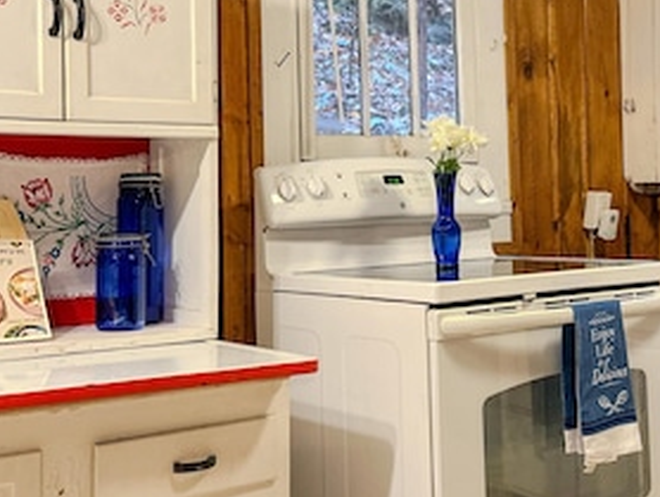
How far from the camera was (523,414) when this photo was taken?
6.94 ft

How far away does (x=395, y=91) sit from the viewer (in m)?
2.92

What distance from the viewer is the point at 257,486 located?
1.90 metres

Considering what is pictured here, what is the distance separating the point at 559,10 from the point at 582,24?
12 cm

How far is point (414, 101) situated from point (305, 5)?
446 millimetres

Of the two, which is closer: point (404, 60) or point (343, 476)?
point (343, 476)

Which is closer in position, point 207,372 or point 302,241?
point 207,372

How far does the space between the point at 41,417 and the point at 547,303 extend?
3.37ft

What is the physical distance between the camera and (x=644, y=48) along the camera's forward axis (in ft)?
11.3

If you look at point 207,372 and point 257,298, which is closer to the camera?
point 207,372

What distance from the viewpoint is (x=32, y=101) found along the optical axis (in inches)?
76.9

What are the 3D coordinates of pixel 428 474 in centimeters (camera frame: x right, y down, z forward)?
(18, 42, 199)

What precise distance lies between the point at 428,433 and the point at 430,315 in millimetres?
220

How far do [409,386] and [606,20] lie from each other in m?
1.92

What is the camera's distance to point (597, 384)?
2125 mm

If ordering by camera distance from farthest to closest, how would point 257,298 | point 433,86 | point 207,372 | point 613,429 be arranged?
point 433,86 → point 257,298 → point 613,429 → point 207,372

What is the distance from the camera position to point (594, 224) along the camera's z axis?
3383 millimetres

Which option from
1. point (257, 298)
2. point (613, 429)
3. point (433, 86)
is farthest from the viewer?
point (433, 86)

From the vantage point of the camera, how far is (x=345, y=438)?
219 cm

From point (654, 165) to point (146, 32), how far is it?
6.45 feet

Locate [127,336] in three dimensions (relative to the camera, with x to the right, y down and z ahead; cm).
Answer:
(-41, 17, 214)

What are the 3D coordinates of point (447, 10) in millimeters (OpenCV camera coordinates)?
(344, -695, 3033)

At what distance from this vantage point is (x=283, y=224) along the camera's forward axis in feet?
8.02
